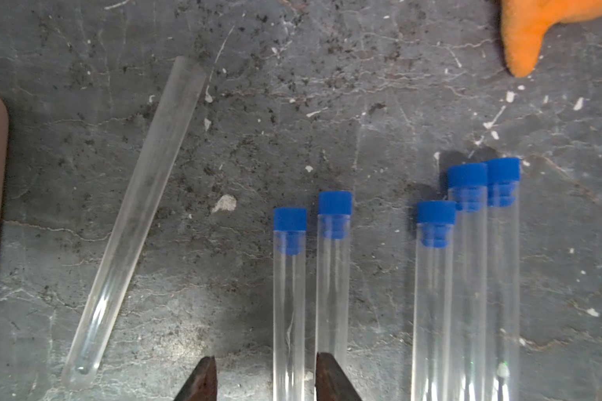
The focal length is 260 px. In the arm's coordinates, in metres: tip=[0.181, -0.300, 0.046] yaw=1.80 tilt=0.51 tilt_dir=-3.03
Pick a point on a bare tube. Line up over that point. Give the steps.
Bare tube: pixel (139, 211)
Spot straight below the gripper: (261, 334)
Error right in the image ≈ -0.062 m
Error up in the image ≈ 0.057 m
Image right, in the arm's axes = (cos(yaw), sin(yaw)) = (cos(1.80), sin(1.80)) = (-0.227, 0.974)
Image up, in the arm's axes = (-sin(yaw), cos(yaw)) = (-0.974, -0.227)
Move = error right * image right + error up * image up = -0.062 * (-0.227, 0.974) + 0.057 * (-0.974, -0.227) = (-0.041, -0.073) m
New position = tip + move = (0.181, -0.300) + (-0.041, -0.073) = (0.140, -0.373) m
Distance to move = sqrt((-0.041)^2 + (-0.073)^2) = 0.084 m
Lined up before moving (within 0.02 m)? 0.084 >= 0.02, so no
